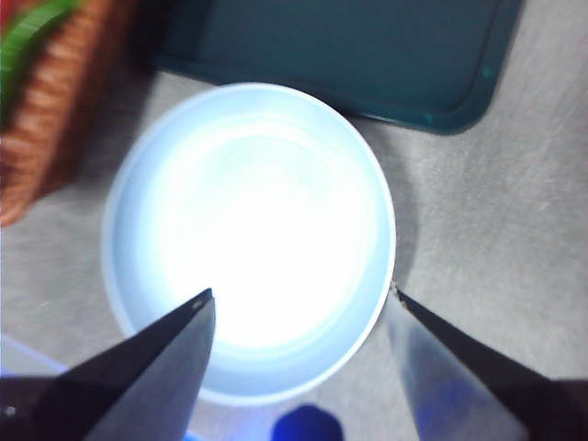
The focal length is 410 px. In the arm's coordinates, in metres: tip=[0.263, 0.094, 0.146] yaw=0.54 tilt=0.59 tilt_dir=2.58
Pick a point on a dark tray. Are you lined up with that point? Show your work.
Dark tray: pixel (413, 63)
Where the gripper would land: (359, 291)
Error right in the picture ≈ 0.036 m
Error up in the picture ≈ 0.143 m
Picture right, in the arm's axes = (cos(yaw), sin(yaw)) = (cos(0.54), sin(0.54)) = (0.858, 0.514)
Picture up, in the arm's axes = (-sin(yaw), cos(yaw)) = (-0.514, 0.858)
Move = error right · picture right + error up · picture up = 0.036 · (0.858, 0.514) + 0.143 · (-0.514, 0.858) = (-0.043, 0.141) m
Goal = tip + move = (0.263, 0.094) + (-0.043, 0.141) = (0.220, 0.235) m
Distance to move = √((-0.043)² + 0.141²) = 0.147 m
Lined up (within 0.02 m)? 0.147 ≥ 0.02, so no
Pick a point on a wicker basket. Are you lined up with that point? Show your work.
Wicker basket: pixel (53, 109)
Where the gripper would land: (359, 291)
Error right in the picture ≈ -0.187 m
Error up in the picture ≈ 0.112 m
Picture right, in the arm's axes = (cos(yaw), sin(yaw)) = (cos(0.54), sin(0.54)) = (0.858, 0.514)
Picture up, in the arm's axes = (-sin(yaw), cos(yaw)) = (-0.514, 0.858)
Move = error right · picture right + error up · picture up = -0.187 · (0.858, 0.514) + 0.112 · (-0.514, 0.858) = (-0.218, 0.000) m
Goal = tip + move = (0.263, 0.094) + (-0.218, 0.000) = (0.045, 0.094) m
Distance to move = √((-0.218)² + 0.000²) = 0.218 m
Lined up (within 0.02 m)? 0.218 ≥ 0.02, so no
